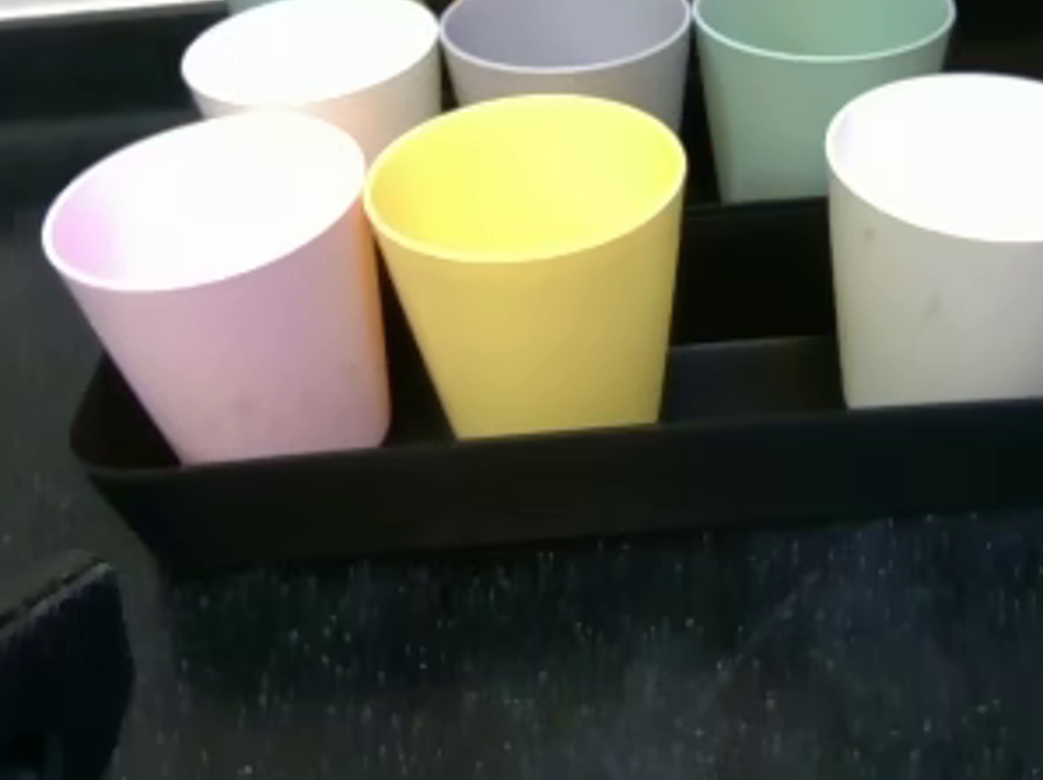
Tell me if the black tray at 757,456 is up or down from the pink cup at 204,239 in this photo. down
Considering only width, is the yellow cup at 526,190 narrow enough to pass between fingers opened to 0.2 m? Write 1 for yes and 0 for no. 1
The pink cup at 204,239 stays put; if you carried the yellow cup at 526,190 there, would you move it right or left across the image? left
